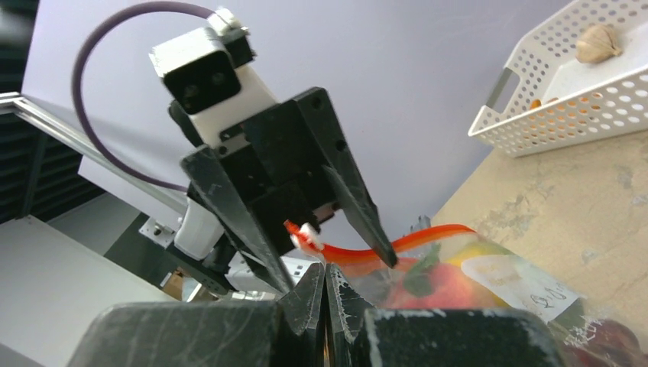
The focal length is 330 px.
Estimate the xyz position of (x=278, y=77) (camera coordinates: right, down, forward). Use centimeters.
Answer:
(-10.3, -22.1, 66.7)

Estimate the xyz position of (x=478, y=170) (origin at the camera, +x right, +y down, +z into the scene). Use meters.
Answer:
(0.286, -0.034, 0.634)

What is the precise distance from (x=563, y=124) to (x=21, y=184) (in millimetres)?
3897

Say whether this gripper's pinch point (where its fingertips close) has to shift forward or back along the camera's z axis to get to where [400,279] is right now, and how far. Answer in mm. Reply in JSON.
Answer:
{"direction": "forward", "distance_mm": 47}

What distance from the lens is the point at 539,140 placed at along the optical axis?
452 mm

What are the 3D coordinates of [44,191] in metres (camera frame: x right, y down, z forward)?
(-2.725, 0.037, 3.129)

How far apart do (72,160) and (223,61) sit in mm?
3939

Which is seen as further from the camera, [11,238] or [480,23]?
[11,238]

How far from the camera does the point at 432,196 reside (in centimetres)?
71.7

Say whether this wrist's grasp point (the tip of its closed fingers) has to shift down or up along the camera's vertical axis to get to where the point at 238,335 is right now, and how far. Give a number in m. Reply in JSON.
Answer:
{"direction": "up", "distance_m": 0.022}

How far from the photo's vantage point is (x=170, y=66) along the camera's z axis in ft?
0.606

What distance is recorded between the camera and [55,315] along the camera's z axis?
2.583m

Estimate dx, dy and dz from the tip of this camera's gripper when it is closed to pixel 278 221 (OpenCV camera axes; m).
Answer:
(-0.034, -0.012, 0.089)

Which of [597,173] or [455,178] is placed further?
[455,178]

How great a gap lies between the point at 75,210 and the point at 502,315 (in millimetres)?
4259

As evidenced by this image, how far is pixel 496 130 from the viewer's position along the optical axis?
0.484m

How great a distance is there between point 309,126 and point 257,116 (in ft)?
0.113

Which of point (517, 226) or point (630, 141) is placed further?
point (517, 226)

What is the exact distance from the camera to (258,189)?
0.228 m

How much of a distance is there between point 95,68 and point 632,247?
0.927m

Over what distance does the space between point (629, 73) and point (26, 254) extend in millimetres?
3932

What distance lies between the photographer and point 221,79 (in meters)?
0.206

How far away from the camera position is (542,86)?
0.559 meters

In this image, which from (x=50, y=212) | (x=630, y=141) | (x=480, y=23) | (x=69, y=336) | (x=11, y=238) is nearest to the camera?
(x=630, y=141)

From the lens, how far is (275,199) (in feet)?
0.749

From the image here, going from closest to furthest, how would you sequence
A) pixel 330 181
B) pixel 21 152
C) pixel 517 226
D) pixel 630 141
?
pixel 330 181 < pixel 630 141 < pixel 517 226 < pixel 21 152

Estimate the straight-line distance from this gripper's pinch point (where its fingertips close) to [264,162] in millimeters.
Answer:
101
